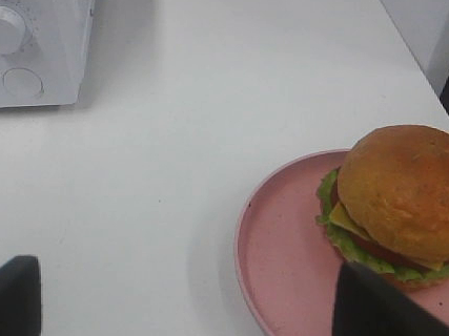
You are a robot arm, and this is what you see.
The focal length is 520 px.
> how far is it pixel (227, 316) to the burger near (410, 201)
14.8 cm
> how far is it pixel (24, 331) to the plate near (276, 272)
31.1 cm
> how far is it pixel (55, 185) to pixel (411, 68)
38.7 cm
> how far is it pixel (216, 77) to pixel (219, 295)
25.7 cm
> what is distance of the burger near (410, 201) to the camera
34.4 cm
> What's the camera depth reading for pixel (55, 185)?
45.7 cm
> Pixel (227, 316) or pixel (411, 68), which one's closer?
pixel (227, 316)
> Does the camera see pixel (440, 3) from a shorter distance than the plate near (276, 272)? (Y/N)
N
